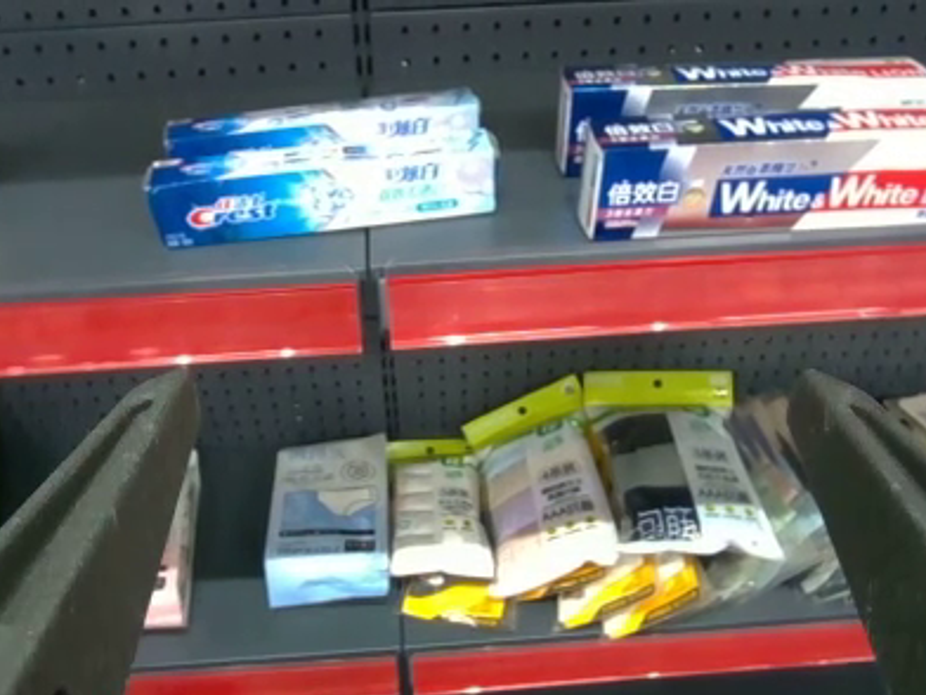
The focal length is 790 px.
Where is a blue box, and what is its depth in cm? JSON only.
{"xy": [239, 197], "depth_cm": 44.0}
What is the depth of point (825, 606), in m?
0.767
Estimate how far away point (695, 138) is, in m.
0.415
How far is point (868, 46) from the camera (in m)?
0.664
